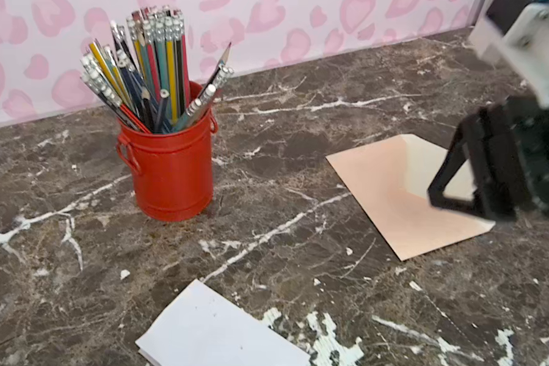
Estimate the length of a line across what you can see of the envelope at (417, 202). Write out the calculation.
Physical span ≈ 15.4 cm
Endpoints: (378, 142), (446, 245)
Span in pixels = sqrt((446 - 378)^2 + (245 - 142)^2) = 123 px
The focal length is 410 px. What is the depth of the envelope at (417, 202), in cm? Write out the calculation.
Depth = focal length * physical span / span in pixels = 410 * 15.4 / 123 = 51.3 cm
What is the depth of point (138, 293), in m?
0.395
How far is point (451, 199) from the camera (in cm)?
29.9
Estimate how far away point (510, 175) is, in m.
0.237
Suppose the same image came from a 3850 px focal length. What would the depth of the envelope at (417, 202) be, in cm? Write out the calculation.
Depth = focal length * physical span / span in pixels = 3850 * 15.4 / 123 = 482.0 cm
